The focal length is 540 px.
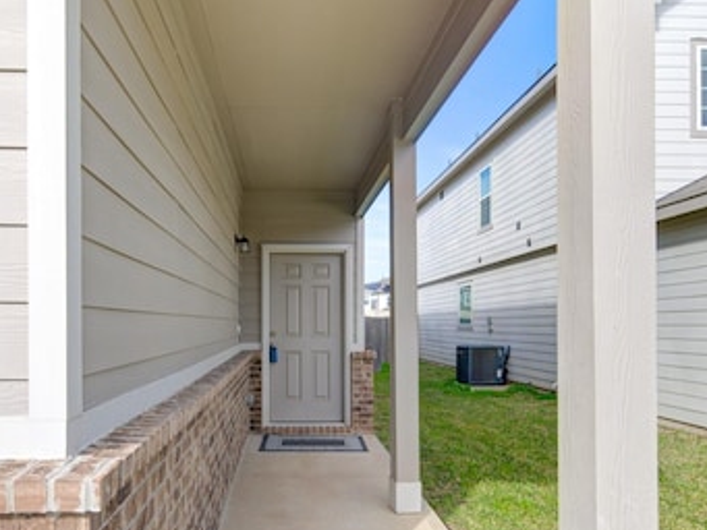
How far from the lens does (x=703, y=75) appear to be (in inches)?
296

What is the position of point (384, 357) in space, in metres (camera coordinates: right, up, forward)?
(0.90, -2.80, 16.08)

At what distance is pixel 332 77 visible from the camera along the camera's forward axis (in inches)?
132

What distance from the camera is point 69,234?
1.21 metres

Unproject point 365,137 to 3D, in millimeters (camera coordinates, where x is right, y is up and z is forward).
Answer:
(87, 1000, 4416)

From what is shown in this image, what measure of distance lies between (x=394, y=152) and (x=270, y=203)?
2.57 meters

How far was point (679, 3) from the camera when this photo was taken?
299 inches

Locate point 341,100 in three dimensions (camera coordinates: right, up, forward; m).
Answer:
(-0.09, 1.07, 3.66)

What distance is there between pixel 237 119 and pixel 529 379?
741 cm

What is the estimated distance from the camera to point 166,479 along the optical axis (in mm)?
1790

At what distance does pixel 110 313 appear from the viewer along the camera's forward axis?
152 centimetres

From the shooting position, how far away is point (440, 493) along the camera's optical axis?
3.82m

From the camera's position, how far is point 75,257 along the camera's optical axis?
1.23 m

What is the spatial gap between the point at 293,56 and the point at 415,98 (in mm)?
769

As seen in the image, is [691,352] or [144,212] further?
[691,352]

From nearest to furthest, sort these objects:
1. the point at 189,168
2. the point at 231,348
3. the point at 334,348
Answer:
the point at 189,168
the point at 231,348
the point at 334,348

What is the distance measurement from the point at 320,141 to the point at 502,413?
4.48m

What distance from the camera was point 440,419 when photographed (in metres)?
6.71

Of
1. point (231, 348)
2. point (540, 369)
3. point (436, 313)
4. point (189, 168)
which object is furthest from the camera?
point (436, 313)

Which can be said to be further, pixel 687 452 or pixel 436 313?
pixel 436 313

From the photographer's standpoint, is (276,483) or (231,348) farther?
(231,348)

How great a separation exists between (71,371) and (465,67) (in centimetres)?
226

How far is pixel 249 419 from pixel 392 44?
164 inches
